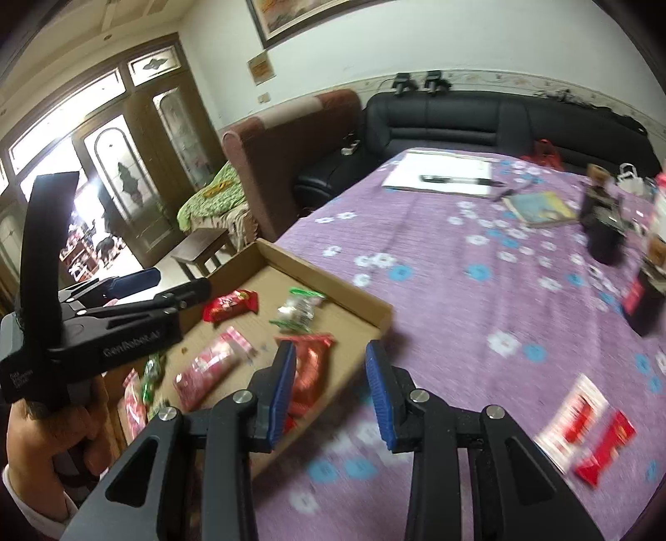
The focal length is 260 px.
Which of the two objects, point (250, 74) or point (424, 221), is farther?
point (250, 74)

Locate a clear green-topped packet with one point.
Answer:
(300, 310)

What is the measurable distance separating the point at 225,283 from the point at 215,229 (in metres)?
1.156

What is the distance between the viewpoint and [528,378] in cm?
14.7

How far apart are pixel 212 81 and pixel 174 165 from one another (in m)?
1.114

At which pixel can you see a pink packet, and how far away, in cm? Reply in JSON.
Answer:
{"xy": [207, 370], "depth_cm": 20.8}

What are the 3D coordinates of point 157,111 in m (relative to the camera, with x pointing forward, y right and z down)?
(1.904, -1.965, -1.900)

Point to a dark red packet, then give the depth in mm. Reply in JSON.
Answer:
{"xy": [310, 374], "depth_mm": 190}

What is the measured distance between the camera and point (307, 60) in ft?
4.685

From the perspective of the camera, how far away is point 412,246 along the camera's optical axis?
0.962 feet

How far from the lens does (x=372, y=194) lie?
41.5 cm

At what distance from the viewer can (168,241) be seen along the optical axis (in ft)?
8.333

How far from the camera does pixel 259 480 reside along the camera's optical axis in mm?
147

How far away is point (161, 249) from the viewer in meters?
2.491

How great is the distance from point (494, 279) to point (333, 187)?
1069 millimetres

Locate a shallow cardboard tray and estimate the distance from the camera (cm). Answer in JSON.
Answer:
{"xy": [381, 316], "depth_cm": 20.7}

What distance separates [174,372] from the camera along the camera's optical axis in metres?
0.233

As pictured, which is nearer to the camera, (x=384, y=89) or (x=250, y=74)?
(x=384, y=89)

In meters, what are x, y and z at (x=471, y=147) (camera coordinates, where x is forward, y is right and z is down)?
(1.001, 0.693, -0.657)

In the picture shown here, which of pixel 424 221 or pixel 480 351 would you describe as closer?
pixel 480 351

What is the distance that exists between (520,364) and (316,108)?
60.07 inches

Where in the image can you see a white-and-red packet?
[572,420]
